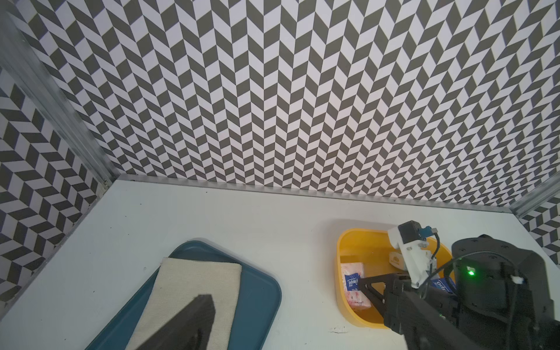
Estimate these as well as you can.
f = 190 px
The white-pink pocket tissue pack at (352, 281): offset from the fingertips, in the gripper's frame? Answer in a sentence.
The fingertips will meet the white-pink pocket tissue pack at (352, 281) after a gripper-frame move of 11.4cm right, 23.6cm down and 19.1cm forward.
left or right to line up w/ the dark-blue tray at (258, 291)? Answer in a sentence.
I'd say left.
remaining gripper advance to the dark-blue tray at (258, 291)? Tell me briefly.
Approximately 17.6cm.
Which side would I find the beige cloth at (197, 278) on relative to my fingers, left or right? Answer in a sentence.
For the beige cloth at (197, 278), it's left.
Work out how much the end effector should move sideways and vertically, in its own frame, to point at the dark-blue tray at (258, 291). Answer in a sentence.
The sideways and vertical offset from the gripper's axis to the dark-blue tray at (258, 291) is 6.4cm left and 24.4cm down.
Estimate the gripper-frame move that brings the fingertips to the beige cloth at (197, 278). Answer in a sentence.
Measured from the fingertips in the gripper's own frame, the beige cloth at (197, 278) lies 17.0cm left, 21.1cm down and 17.6cm forward.
